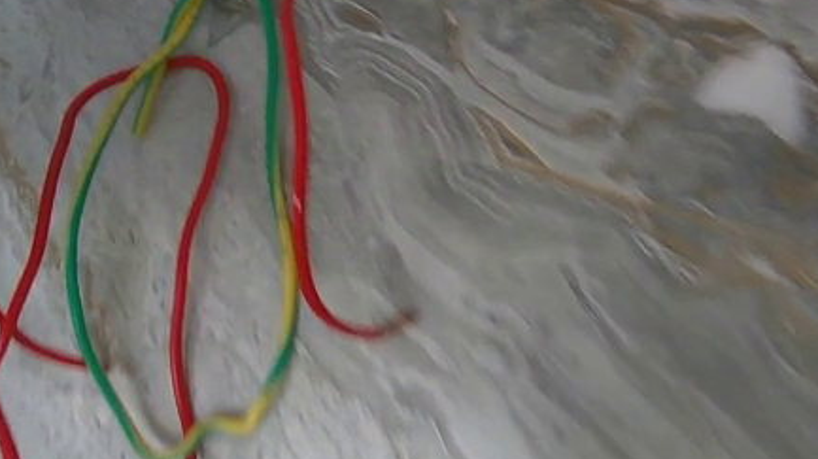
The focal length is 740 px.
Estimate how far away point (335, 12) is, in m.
0.18
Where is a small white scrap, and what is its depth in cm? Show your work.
Location: (754, 84)
Edge pixels: (714, 66), (801, 103)
Size in pixels = √((801 − 714)² + (103 − 66)²) = 95 px
Real size ≈ 1.9 cm
Distance = focal length × real size ÷ size in pixels = 740 × 1.9 ÷ 95 = 14.8 cm
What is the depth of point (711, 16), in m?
0.16
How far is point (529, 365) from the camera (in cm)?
15.8
